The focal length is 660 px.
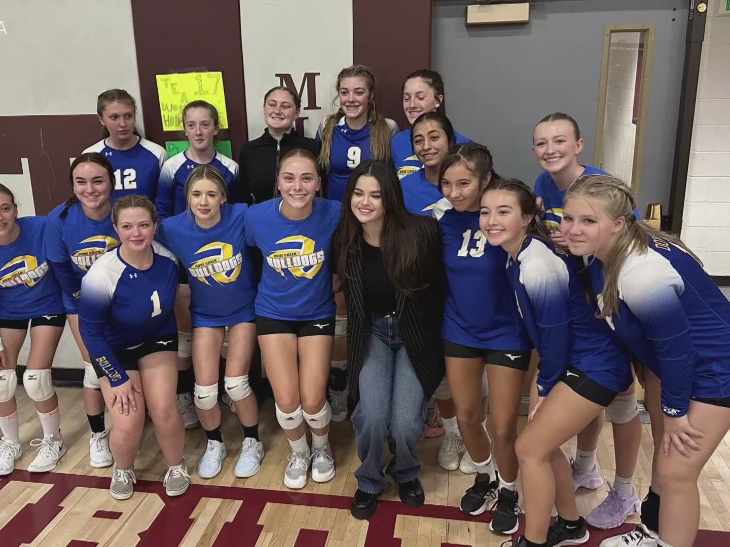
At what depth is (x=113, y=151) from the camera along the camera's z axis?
9.85 ft

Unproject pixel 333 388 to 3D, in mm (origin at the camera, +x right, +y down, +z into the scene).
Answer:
(-155, 559, 3180)

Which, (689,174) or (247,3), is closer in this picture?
(247,3)

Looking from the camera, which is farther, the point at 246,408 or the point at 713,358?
the point at 246,408

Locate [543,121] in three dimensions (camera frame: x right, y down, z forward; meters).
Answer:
(0.62, -0.53, 2.35)

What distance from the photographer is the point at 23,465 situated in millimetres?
2856

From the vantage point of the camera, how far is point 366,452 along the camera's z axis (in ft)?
8.23

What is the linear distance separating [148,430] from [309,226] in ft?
4.72

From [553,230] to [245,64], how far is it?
5.48 feet

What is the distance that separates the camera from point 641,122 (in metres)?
3.19

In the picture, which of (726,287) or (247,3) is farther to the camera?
(726,287)

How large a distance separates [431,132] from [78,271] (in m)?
1.60

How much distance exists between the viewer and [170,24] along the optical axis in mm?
3114

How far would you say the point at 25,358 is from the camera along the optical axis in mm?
3778

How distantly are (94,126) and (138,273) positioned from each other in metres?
1.18

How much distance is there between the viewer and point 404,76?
308cm

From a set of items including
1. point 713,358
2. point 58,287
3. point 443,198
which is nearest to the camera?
point 713,358

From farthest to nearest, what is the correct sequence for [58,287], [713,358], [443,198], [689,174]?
[689,174]
[58,287]
[443,198]
[713,358]

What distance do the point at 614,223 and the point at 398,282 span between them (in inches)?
30.9

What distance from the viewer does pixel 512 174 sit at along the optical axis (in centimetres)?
328

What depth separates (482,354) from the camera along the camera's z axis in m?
2.34

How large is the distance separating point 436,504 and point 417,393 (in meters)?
0.48

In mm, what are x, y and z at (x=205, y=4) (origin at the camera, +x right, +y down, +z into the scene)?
(-761, -1282, 3084)
